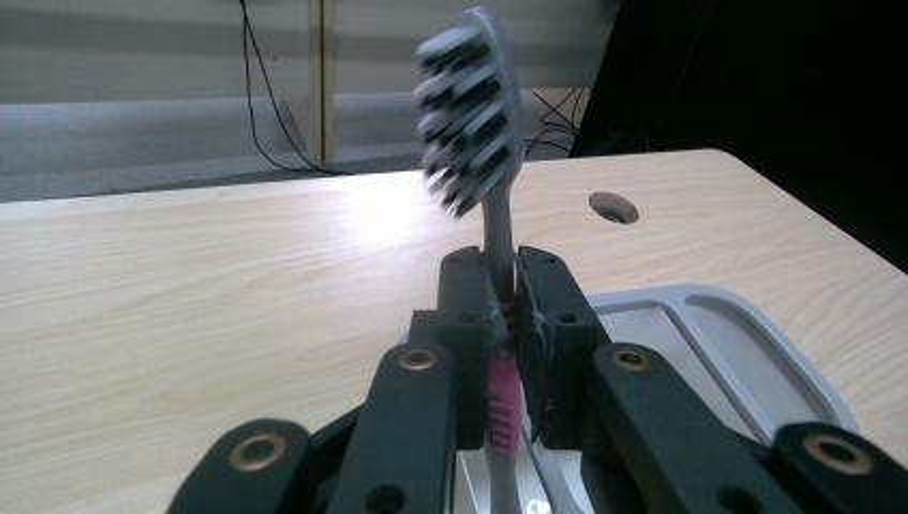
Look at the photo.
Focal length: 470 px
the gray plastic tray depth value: 185 mm
